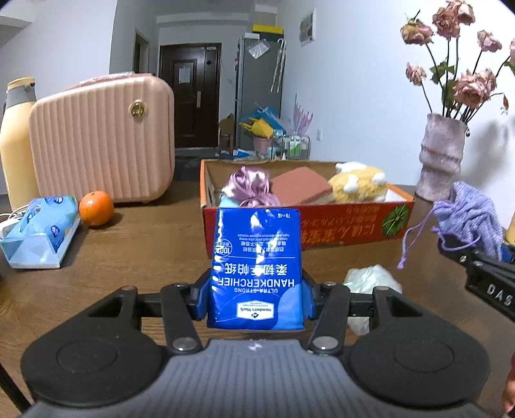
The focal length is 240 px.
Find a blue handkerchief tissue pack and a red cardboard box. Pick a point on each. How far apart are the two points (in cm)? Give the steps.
Blue handkerchief tissue pack: pixel (255, 267), depth ≈ 12.9 cm
Red cardboard box: pixel (338, 224), depth ≈ 31.1 cm
Gap across the image ≈ 11.1 cm
Depth gap = 31.1 - 12.9 = 18.2 cm
Straight-line distance = sqrt(gap across the image^2 + depth gap^2) = sqrt(11.1^2 + 18.2^2) = 21.3 cm
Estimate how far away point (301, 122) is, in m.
2.170
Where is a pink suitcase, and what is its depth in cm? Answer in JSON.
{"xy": [102, 141], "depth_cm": 34.5}
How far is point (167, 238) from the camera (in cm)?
33.1
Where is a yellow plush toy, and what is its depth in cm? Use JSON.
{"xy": [359, 184], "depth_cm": 32.0}
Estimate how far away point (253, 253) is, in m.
0.133
